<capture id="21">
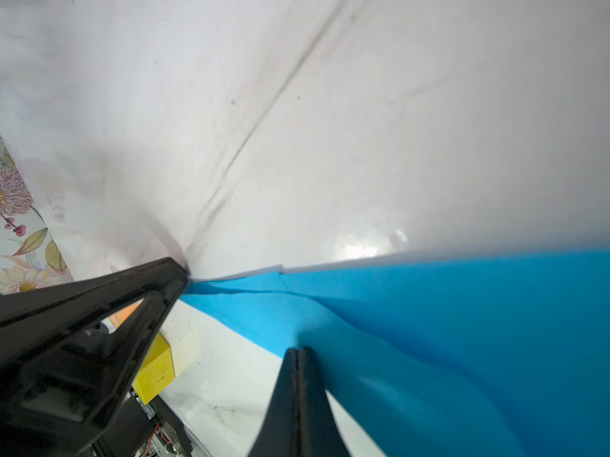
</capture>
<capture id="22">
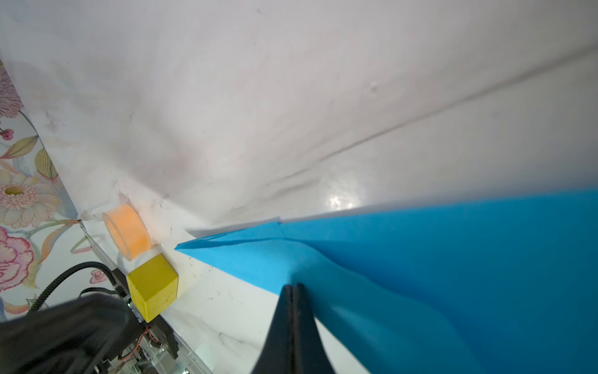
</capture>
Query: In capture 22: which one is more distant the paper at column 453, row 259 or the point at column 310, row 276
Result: The point at column 310, row 276, it's more distant.
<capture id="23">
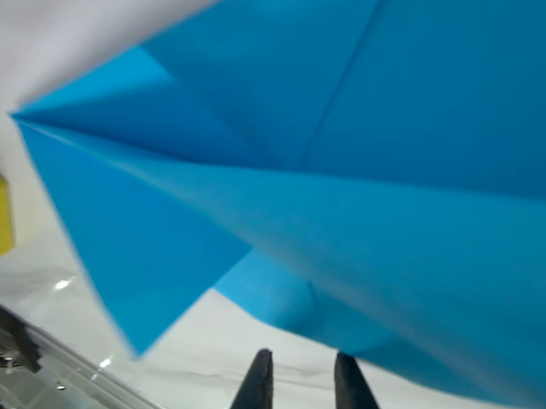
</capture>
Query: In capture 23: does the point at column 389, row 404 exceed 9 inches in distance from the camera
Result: No
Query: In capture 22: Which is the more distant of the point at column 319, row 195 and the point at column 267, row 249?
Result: That's the point at column 267, row 249.
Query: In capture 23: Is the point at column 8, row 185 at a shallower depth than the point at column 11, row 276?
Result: Yes
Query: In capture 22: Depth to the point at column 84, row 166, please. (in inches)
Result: 10.3 inches from the camera.
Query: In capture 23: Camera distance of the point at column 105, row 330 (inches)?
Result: About 7.6 inches.
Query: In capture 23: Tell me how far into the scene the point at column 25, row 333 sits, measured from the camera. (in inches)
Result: The camera is 11.4 inches from the point at column 25, row 333.
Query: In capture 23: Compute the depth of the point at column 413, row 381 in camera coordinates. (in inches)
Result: The depth is 3.5 inches.
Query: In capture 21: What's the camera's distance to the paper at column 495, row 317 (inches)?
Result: 2.0 inches or so.
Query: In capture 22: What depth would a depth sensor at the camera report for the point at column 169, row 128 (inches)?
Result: I'd estimate 4.2 inches.
